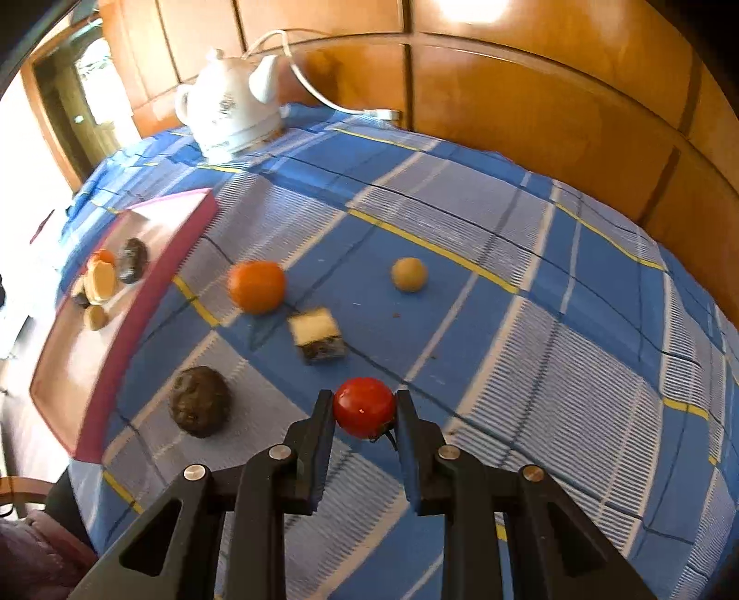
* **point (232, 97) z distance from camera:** 27.7 cm.
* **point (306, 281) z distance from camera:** 21.6 cm.
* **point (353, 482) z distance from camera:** 14.0 cm.
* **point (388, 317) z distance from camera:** 19.5 cm.
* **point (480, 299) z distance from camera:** 19.5 cm.
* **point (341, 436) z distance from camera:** 15.5 cm.
